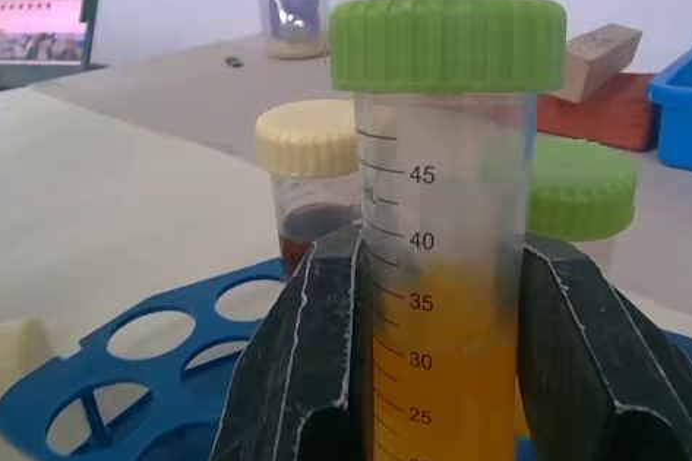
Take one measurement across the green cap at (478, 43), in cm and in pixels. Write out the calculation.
Physical size ~ 3.1 cm
Edges: (331, 43), (563, 43)
Size in pixels = 563 - 331 = 232 px
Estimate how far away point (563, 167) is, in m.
0.137
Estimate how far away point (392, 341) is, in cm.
8.4
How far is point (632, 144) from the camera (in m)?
0.432
